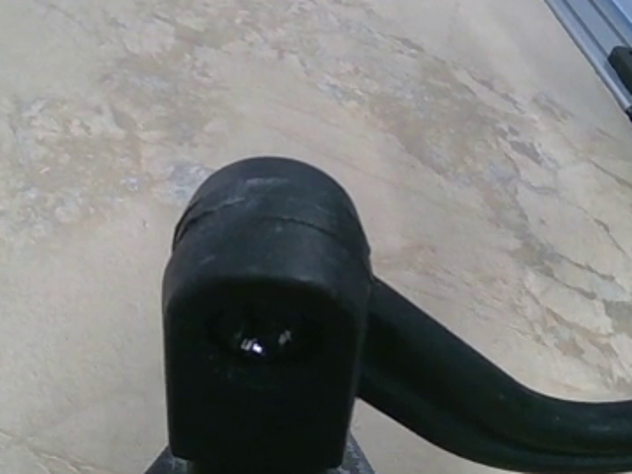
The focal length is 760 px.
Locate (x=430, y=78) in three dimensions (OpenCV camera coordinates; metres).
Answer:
(0.068, -0.094, 0.465)

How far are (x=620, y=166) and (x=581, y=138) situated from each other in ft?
0.095

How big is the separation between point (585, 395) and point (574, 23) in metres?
0.392

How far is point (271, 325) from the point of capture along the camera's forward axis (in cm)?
7.4

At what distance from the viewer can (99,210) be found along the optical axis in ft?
0.987

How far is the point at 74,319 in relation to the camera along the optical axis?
0.256 meters

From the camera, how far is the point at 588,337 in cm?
31.8

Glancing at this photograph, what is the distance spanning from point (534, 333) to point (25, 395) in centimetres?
19.8

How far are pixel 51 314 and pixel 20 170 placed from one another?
0.080m

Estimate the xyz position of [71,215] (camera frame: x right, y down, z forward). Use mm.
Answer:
(-95, -8, 294)

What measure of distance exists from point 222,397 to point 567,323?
27.3 cm

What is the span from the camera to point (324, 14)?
1.626 ft

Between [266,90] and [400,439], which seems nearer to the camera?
[400,439]

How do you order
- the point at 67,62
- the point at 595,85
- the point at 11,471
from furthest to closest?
the point at 595,85
the point at 67,62
the point at 11,471

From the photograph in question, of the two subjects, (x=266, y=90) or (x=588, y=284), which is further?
(x=266, y=90)

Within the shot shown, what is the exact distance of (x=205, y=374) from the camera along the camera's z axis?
0.075 m

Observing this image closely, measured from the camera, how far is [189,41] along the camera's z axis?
42.4cm

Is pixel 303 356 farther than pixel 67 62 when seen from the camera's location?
No

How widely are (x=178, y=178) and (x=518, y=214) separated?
166 millimetres

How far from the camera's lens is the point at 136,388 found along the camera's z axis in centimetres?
24.0

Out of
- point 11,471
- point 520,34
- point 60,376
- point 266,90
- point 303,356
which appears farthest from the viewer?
point 520,34

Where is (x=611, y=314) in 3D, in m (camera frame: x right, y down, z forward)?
(0.132, 0.035, 0.335)

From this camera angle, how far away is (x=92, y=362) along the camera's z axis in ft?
0.799
